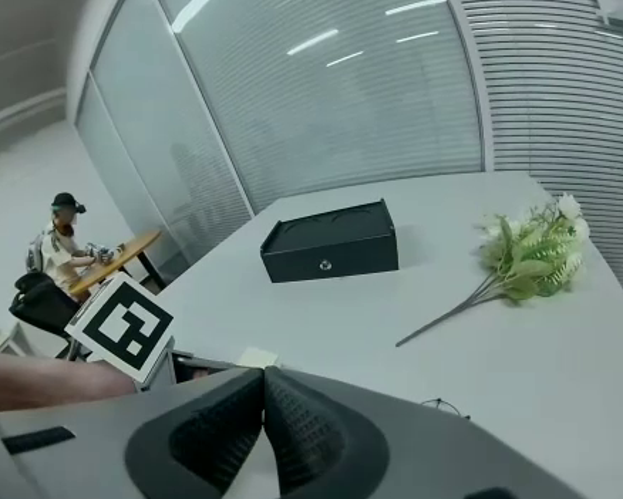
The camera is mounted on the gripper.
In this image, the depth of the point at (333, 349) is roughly 27.2 cm.
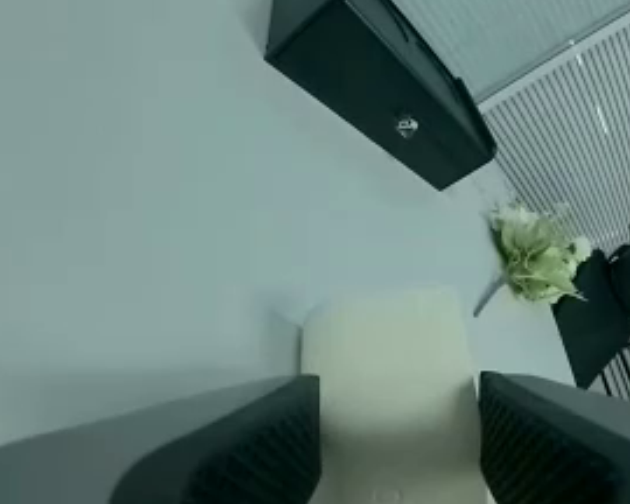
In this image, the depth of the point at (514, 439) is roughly 7.6 cm.
